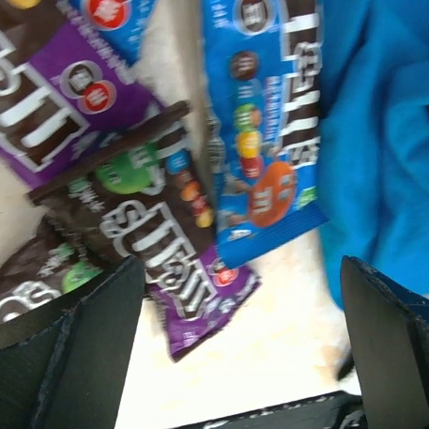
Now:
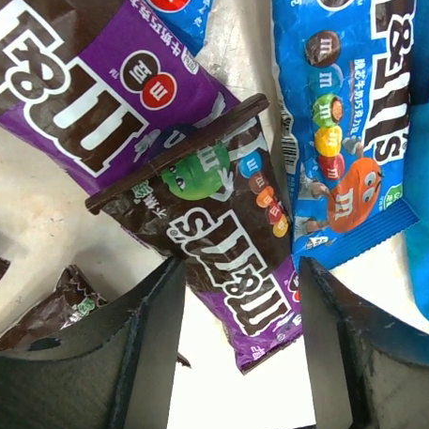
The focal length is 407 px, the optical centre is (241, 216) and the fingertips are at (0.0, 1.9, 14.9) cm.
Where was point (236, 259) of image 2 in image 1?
[166, 249]
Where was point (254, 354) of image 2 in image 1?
[186, 341]
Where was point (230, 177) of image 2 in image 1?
[159, 174]
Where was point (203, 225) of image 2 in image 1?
[135, 217]
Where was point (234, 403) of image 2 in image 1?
[165, 391]
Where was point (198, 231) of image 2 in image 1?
[131, 223]
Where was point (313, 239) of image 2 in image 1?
[236, 232]
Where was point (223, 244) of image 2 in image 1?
[154, 235]
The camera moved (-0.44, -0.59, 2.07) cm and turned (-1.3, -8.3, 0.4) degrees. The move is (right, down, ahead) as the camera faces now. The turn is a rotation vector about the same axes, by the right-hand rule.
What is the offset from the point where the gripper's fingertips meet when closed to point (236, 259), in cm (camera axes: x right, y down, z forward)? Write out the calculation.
Same point in image 1: (166, 249)
Lens distortion: small
Corrected for the turn = (166, 249) rotated by (1.3, 8.3, -0.4) degrees = (226, 240)
Disparity in y = 240 − 259 = -19 px
Pixels from centre = 240 − 216 = 24 px
Depth = (focal length × move down − pixels from centre × move ahead) / disparity = (407 × (-0.59) − 24 × 2.07) / (-19) = (-240.13 − 49.68) / (-19) = -289.81 / (-19) = 15.3 cm
Right of the camera = (x − centre x) × depth / focal length = (236 − 241) × 15.3 / 407 = -0.2 cm
Down from the camera = (y − centre y) × depth / focal length = (259 − 216) × 15.3 / 407 = 1.6 cm
From the fingertips = (right, down, depth) − fingertips = (-0.2, 1.6, 15.3) − (0.0, 1.9, 14.9) = (-0.2, -0.3, 0.4) cm
If I closed now, would that point be between the fingertips? yes
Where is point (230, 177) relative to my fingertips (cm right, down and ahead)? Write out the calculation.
Same point in image 1: (159, 174)
Lens distortion: small
Corrected for the turn = (159, 174) rotated by (1.3, 8.3, -0.4) degrees = (219, 166)
Disparity in x = 219 − 230 = -11 px
Pixels from centre = 219 − 241 = -22 px
Depth = (focal length × move right − pixels from centre × move ahead) / disparity = (407 × (-0.44) − (-22) × 2.07) / (-11) = (-179.08 − (-45.54)) / (-11) = -133.54 / (-11) = 12.1 cm
Right of the camera = (x − centre x) × depth / focal length = (230 − 241) × 12.1 / 407 = -0.3 cm
Down from the camera = (y − centre y) × depth / focal length = (177 − 216) × 12.1 / 407 = -1.2 cm
From the fingertips = (right, down, depth) − fingertips = (-0.3, -1.2, 12.1) − (0.0, 1.9, 14.9) = (-0.3, -3.1, -2.8) cm
If I closed now, would that point be between the fingertips? no
